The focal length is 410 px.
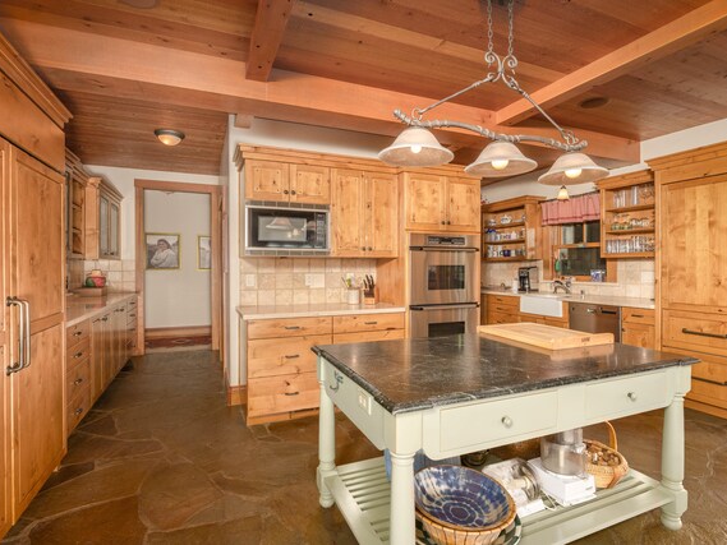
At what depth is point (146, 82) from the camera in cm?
247

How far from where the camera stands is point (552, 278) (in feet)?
17.5

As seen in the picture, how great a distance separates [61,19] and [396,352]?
2465 millimetres

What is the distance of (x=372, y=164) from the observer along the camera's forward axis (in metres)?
3.79

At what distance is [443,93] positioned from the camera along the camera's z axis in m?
3.14

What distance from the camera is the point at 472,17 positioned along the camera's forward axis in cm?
217

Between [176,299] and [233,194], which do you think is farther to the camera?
[176,299]

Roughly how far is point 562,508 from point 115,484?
237 cm

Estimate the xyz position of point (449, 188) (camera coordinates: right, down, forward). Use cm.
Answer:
(84, -82, 400)

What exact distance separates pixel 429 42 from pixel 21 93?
83.0 inches

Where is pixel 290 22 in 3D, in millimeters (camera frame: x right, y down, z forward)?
(-389, -1347, 2234)

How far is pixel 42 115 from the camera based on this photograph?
228 centimetres

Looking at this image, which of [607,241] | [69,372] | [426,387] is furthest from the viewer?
[607,241]

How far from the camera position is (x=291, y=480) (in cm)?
241

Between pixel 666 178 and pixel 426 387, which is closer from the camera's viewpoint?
pixel 426 387

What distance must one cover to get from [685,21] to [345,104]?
201cm

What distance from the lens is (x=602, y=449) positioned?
2.04 metres

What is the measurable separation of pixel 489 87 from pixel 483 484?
261 cm

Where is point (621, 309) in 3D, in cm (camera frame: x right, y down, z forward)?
(243, 35, 379)

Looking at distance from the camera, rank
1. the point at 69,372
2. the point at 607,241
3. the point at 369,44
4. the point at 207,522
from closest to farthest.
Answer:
1. the point at 207,522
2. the point at 369,44
3. the point at 69,372
4. the point at 607,241

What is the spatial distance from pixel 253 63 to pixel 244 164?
111cm

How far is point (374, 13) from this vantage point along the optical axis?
2149 millimetres
